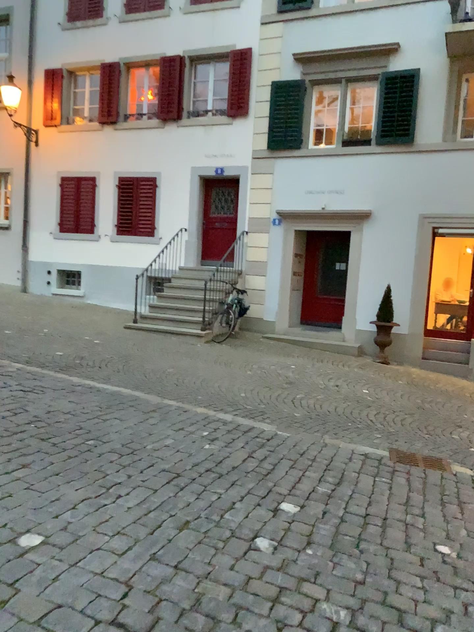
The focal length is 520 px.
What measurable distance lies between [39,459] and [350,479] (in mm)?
2311

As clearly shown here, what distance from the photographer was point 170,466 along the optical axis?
379 cm

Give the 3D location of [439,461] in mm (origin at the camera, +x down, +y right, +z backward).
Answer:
(1388, 1850, -4762)

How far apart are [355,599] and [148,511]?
1.22 meters

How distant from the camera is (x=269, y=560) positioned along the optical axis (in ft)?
8.63

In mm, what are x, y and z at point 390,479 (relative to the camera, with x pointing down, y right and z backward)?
(1369, 1241, -4219)

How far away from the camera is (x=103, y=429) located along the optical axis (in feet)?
14.4

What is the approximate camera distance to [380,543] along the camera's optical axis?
3.01 meters

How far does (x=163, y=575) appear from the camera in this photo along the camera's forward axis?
2.36 meters

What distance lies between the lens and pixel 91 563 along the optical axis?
2.38 metres

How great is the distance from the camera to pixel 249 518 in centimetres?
310

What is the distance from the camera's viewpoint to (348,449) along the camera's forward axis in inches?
193

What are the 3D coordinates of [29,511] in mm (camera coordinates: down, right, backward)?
(1077, -1101, -2793)

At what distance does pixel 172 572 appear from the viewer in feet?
7.85
